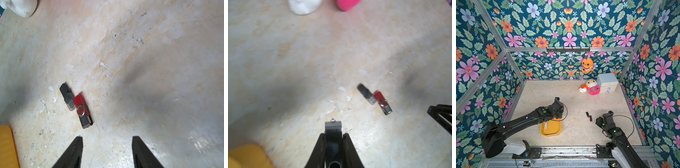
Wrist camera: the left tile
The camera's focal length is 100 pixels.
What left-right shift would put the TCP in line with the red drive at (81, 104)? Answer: 1.7in left
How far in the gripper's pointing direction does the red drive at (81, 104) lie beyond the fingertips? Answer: 3.1in
